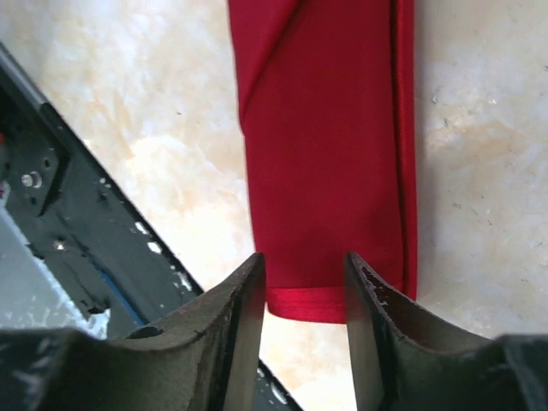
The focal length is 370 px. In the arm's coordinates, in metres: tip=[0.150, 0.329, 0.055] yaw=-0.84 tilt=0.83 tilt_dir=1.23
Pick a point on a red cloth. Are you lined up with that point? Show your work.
Red cloth: pixel (323, 50)
Going straight down, the gripper lands at: (330, 244)
Gap right in the image ≈ -0.005 m
Gap up in the image ≈ 0.085 m
Image right, in the arm's axes = (cos(yaw), sin(yaw)) = (cos(-0.84), sin(-0.84)) = (0.667, -0.745)
Image up, in the arm's axes = (-sin(yaw), cos(yaw)) = (0.745, 0.667)
Move = gap right × image right + gap up × image up = -0.005 × (0.667, -0.745) + 0.085 × (0.745, 0.667) = (0.060, 0.060) m
Target = tip + move = (0.150, 0.329) + (0.060, 0.060) = (0.210, 0.389) m
Distance to move = √(0.060² + 0.060²) = 0.085 m
Lined up (within 0.02 m)? 0.085 ≥ 0.02, so no
